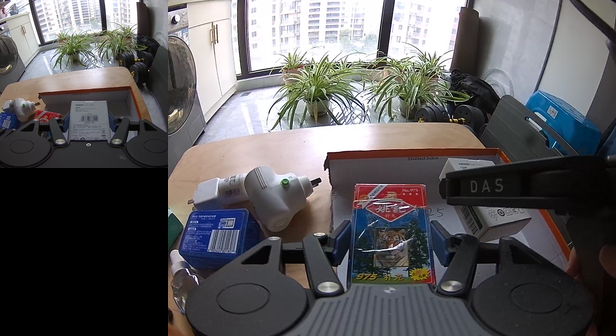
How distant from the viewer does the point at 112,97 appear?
0.711ft

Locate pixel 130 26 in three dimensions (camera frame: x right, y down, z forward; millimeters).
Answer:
(814, -1062, 1359)

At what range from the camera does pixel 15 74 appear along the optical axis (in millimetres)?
1030

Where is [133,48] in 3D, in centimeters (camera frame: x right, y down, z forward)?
(55.3, -41.4, 94.2)

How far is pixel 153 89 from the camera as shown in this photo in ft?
2.029

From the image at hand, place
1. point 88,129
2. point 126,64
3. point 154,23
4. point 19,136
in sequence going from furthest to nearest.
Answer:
point 154,23 → point 126,64 → point 88,129 → point 19,136

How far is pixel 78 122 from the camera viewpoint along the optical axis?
0.354 feet

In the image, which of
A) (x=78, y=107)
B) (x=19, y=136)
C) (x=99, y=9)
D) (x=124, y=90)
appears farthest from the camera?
(x=99, y=9)

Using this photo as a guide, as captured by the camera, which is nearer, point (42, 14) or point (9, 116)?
point (9, 116)

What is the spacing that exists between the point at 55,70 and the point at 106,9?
1.303m

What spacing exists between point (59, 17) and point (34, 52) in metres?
0.769

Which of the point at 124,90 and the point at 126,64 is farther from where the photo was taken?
the point at 126,64

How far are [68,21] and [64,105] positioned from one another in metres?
1.678

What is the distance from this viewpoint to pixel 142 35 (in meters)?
1.048

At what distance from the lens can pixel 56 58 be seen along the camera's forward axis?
135.4 cm

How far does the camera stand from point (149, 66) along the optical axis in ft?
2.614

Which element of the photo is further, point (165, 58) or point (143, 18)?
point (143, 18)

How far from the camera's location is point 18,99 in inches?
8.73

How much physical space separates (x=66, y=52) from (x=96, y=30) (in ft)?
3.001

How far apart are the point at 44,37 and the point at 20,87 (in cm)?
167.7

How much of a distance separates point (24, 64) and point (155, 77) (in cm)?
160.2

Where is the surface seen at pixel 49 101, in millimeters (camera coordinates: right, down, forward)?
(-94, 45, 243)

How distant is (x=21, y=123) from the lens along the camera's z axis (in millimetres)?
223
